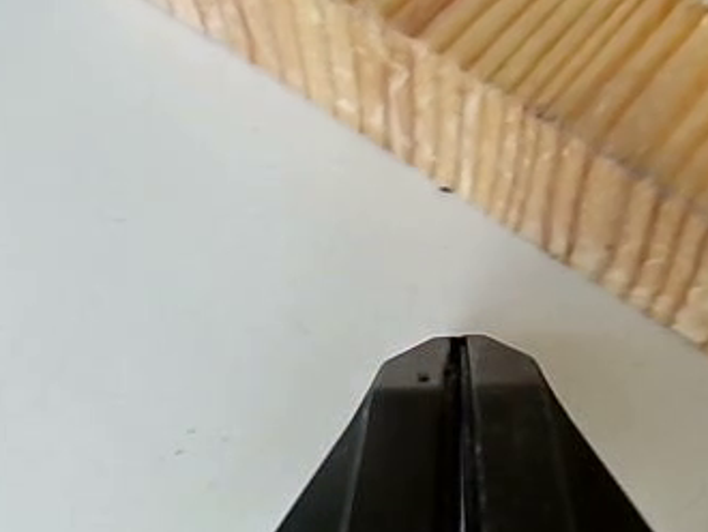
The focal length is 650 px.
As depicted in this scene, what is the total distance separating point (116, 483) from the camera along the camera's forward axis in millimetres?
97

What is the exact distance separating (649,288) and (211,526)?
7.4 centimetres

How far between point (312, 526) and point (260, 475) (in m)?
0.034

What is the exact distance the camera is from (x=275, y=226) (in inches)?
4.51

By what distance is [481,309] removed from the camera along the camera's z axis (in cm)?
10.4

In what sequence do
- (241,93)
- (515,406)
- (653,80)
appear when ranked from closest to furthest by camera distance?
1. (515,406)
2. (653,80)
3. (241,93)

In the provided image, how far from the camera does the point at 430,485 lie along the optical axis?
63mm

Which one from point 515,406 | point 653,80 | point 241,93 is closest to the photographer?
point 515,406

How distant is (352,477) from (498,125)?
0.058 m

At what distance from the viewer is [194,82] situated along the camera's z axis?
13.0 centimetres

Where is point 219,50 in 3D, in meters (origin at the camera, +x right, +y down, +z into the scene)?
(-0.025, -0.041, 0.134)

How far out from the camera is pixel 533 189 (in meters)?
0.102

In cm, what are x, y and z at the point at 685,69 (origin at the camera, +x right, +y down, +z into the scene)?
(5.0, -3.0, 9.5)

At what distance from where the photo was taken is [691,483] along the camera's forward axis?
0.287ft

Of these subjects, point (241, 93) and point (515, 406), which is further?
point (241, 93)

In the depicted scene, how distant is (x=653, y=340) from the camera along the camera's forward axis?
0.324ft

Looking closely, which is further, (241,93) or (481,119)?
(241,93)

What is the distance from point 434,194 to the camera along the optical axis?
116 mm

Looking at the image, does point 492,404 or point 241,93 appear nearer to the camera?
point 492,404

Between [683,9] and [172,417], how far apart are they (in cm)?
10.2

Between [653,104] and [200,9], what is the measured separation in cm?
8.5

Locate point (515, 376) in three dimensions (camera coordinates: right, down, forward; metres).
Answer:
(0.021, 0.014, 0.080)

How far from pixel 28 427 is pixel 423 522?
0.069m
